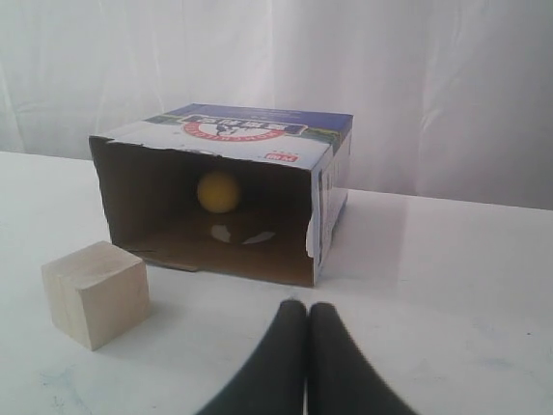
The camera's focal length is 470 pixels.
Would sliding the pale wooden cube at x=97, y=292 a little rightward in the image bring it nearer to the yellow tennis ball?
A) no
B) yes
B
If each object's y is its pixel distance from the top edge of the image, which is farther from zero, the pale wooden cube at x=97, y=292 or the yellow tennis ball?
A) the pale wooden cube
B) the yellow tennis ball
A
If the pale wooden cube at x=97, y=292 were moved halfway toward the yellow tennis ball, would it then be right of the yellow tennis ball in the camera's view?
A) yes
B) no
B
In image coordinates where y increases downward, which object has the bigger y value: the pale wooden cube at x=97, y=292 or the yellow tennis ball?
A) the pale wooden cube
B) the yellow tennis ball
A
